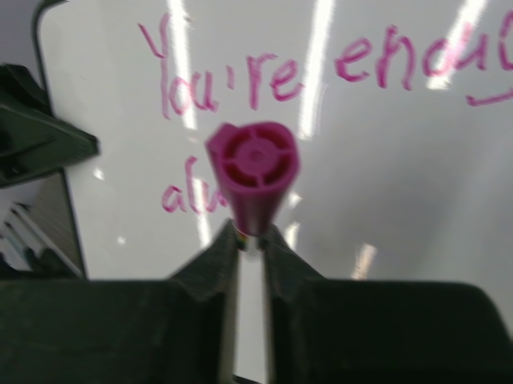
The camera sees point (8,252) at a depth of 60.5 cm.
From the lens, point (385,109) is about 15.2 cm away.
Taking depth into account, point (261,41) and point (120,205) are 16.6 cm apart.
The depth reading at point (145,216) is 24.3 cm.
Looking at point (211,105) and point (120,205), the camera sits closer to point (211,105).
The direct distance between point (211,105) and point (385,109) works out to 10.3 cm.
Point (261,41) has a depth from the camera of 17.5 cm.
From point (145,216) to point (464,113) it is 21.5 cm.
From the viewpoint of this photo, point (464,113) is 13.9 cm away.
